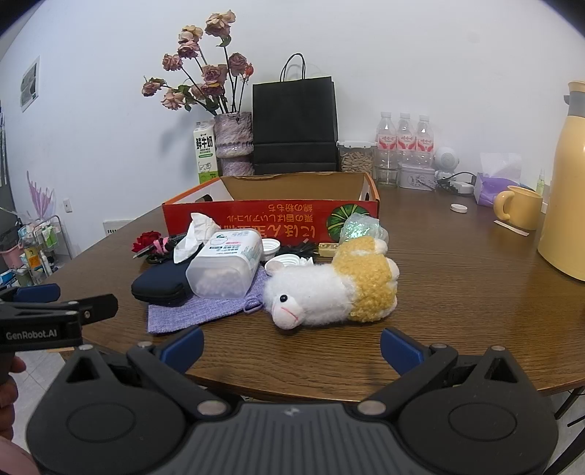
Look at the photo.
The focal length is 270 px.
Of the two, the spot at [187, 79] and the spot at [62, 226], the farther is the spot at [62, 226].
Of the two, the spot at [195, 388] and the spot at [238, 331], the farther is the spot at [238, 331].
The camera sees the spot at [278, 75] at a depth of 74 cm.
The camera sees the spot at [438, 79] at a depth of 62 cm.
